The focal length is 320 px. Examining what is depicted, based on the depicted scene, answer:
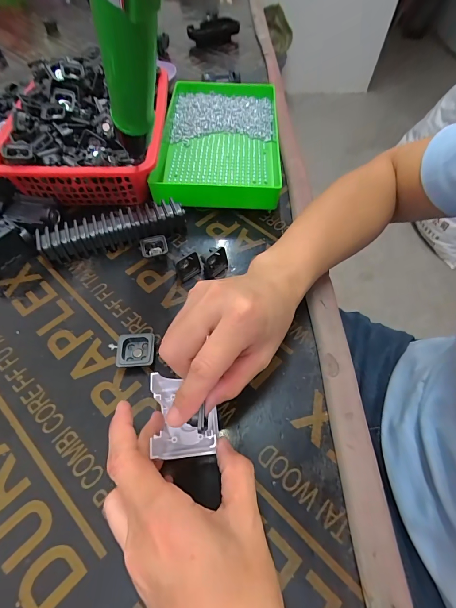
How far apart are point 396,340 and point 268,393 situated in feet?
1.075

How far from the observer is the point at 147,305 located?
30.4 cm

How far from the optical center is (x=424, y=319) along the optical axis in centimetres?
125.1

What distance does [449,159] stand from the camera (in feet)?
0.882

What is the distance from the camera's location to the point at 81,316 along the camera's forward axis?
11.71 inches

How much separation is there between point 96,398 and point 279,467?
0.153 metres

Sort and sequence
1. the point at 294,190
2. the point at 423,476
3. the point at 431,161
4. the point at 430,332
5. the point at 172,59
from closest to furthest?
the point at 431,161
the point at 423,476
the point at 294,190
the point at 172,59
the point at 430,332

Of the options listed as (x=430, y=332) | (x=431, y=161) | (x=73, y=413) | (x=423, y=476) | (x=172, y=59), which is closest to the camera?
(x=73, y=413)

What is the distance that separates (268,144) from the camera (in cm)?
43.7

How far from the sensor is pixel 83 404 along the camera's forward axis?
25.3 centimetres

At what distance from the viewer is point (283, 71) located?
1.866 meters

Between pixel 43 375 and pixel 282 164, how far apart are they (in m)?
0.371

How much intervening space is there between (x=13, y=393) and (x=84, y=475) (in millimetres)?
93

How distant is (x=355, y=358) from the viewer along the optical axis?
1.565 feet

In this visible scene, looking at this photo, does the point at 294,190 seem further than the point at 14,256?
Yes

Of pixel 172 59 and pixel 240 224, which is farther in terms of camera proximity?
pixel 172 59

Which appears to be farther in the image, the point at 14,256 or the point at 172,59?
the point at 172,59

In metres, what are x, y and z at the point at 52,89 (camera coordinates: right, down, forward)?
(-0.216, -0.265, 0.390)

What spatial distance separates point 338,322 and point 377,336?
0.832 ft

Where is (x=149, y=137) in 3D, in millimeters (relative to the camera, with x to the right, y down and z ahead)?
(-65, -138, 262)

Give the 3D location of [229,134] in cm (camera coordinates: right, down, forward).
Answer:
(0.2, -24.0, 44.7)

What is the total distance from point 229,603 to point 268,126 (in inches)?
19.61

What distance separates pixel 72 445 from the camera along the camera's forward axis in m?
0.237
